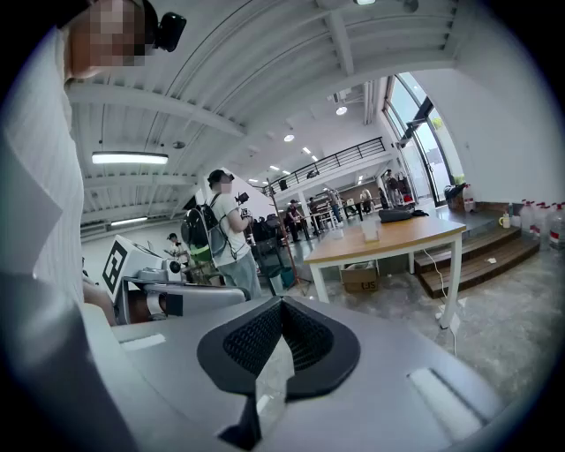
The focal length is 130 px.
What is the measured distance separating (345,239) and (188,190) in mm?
3954

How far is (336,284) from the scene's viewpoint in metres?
1.64

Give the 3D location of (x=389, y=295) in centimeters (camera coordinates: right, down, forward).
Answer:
(107.3, 66.6, 104.0)

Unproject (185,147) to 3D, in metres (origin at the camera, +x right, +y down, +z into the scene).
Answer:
(-1.757, -1.475, 1.889)

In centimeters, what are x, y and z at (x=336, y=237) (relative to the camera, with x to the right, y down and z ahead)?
(52.0, 7.9, 122.5)

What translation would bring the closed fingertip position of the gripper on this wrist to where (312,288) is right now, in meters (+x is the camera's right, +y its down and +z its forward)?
(0.440, 0.820, 1.734)

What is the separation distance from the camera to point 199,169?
2.72 m

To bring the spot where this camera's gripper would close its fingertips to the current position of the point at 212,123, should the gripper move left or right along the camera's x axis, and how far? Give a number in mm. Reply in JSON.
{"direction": "left", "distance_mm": 1007}

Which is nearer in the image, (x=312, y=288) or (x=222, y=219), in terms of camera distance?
(x=222, y=219)

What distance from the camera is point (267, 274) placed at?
6.476ft

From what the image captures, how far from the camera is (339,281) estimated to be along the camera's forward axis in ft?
5.60

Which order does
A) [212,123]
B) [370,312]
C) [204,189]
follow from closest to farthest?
1. [370,312]
2. [212,123]
3. [204,189]

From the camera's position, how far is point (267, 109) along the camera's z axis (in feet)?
5.58

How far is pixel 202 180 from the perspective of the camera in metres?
2.77

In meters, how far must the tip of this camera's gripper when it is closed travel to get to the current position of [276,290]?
2.16

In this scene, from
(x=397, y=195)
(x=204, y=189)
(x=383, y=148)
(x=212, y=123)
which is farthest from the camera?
(x=383, y=148)

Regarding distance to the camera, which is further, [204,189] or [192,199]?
[192,199]

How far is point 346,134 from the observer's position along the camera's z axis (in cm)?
537.8

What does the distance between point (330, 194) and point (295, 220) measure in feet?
6.10

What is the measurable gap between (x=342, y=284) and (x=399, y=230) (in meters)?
1.11

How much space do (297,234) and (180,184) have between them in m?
3.96

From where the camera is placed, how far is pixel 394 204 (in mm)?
4523

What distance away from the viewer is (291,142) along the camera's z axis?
600.3 centimetres

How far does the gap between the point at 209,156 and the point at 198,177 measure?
0.72m

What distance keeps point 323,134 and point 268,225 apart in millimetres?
5332

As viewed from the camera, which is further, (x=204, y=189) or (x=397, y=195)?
(x=397, y=195)

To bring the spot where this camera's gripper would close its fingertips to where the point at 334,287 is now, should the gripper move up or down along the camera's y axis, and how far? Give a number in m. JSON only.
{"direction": "down", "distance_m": 0.716}
